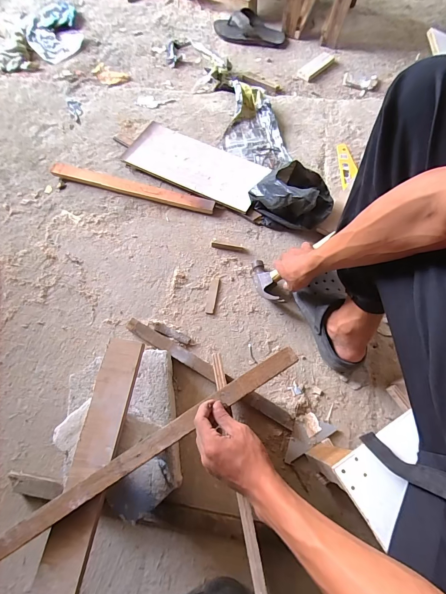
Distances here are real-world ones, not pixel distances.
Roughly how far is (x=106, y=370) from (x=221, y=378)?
0.200 metres

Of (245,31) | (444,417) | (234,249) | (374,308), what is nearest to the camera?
(444,417)

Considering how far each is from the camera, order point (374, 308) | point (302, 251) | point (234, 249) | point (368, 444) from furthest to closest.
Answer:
point (234, 249) → point (302, 251) → point (374, 308) → point (368, 444)

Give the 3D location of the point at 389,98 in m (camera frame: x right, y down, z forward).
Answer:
(0.195, -0.233, 0.354)

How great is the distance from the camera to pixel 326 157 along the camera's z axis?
0.891 meters

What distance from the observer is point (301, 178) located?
0.748m

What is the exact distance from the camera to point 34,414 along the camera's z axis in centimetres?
64.6

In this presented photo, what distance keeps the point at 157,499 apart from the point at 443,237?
0.521m

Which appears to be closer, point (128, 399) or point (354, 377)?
point (128, 399)

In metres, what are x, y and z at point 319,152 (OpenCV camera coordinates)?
(0.286, -0.430, 0.897)

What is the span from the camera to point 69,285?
74.7cm

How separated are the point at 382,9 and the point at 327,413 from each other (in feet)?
5.403

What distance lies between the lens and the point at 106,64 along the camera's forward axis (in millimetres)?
1083

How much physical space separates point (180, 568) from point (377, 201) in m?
0.691

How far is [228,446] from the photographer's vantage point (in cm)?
38.0

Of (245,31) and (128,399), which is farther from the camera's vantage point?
(245,31)

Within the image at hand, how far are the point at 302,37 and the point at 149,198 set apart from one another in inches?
37.65

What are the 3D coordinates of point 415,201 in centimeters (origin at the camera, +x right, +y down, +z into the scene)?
(20.5, -10.2, 32.1)

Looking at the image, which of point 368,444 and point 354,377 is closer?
point 368,444

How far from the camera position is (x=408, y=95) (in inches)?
13.49

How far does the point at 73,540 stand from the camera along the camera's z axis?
1.412ft

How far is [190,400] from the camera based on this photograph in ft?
2.151

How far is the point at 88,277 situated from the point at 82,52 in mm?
944
